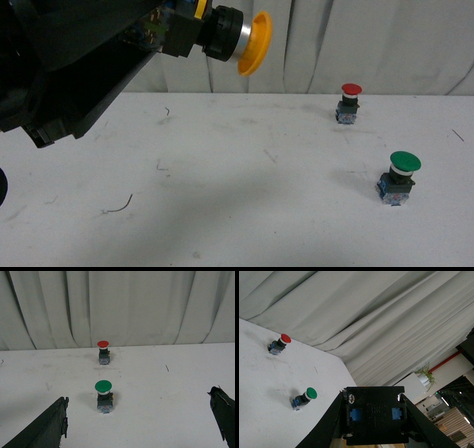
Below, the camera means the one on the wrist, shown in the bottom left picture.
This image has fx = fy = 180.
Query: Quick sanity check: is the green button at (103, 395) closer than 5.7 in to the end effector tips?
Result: Nope
